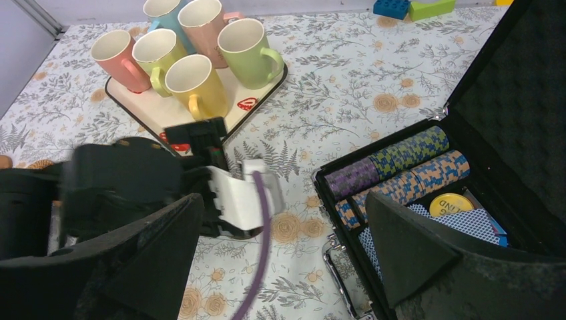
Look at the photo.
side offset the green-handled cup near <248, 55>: left: 59 millimetres
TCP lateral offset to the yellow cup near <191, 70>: left: 156 millimetres
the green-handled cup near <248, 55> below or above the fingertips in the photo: above
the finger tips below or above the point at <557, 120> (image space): below
